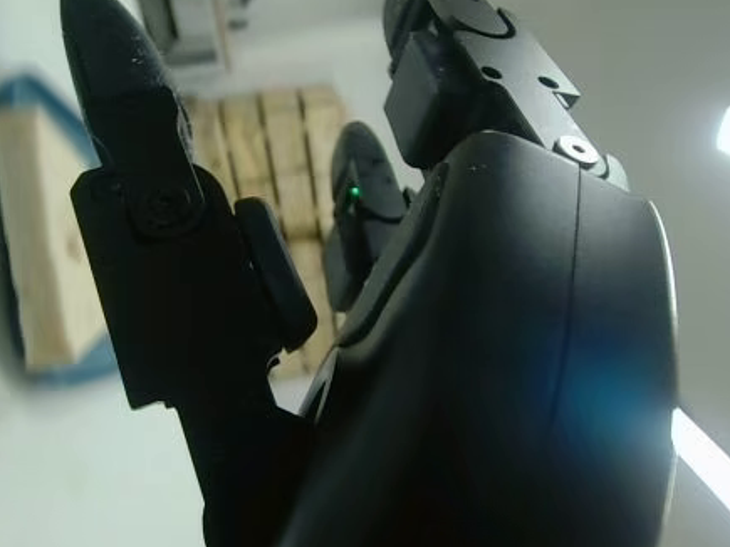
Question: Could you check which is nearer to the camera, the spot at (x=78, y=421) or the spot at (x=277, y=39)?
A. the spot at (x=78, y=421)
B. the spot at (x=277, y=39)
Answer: A

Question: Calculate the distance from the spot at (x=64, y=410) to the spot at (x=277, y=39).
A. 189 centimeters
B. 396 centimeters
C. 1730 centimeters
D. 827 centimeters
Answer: B

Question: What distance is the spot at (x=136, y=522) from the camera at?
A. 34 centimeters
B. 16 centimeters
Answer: A

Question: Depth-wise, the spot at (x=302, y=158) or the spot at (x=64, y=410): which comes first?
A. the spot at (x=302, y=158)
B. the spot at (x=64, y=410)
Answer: B

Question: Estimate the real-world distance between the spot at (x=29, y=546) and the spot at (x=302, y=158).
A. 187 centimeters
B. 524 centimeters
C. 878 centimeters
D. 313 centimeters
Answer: D

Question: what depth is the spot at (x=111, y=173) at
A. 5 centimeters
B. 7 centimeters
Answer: B

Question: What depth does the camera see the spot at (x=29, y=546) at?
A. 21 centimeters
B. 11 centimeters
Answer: A

